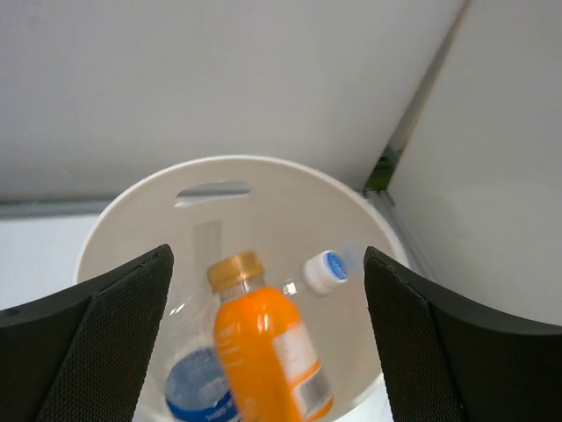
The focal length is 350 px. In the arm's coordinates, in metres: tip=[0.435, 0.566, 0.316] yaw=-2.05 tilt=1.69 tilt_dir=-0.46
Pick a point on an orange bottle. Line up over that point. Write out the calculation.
Orange bottle: pixel (276, 377)
Spot straight below the gripper: (248, 346)
Gap right in the image: about 0.019 m
Gap up in the image: about -0.016 m
Image right, in the arm's axes = (cos(yaw), sin(yaw)) = (cos(-2.05), sin(-2.05)) = (-0.461, -0.887)
Image up, in the arm's axes = (-sin(yaw), cos(yaw)) = (0.887, -0.461)
Move = gap right * image right + gap up * image up = 0.019 * (-0.461, -0.887) + (-0.016) * (0.887, -0.461) = (-0.023, -0.009) m
New position = tip + move = (0.435, 0.566) + (-0.023, -0.009) = (0.412, 0.557) m
Length of the move = sqrt((-0.023)^2 + (-0.009)^2) = 0.025 m
Lined up already (within 0.02 m)? 0.025 >= 0.02, so no
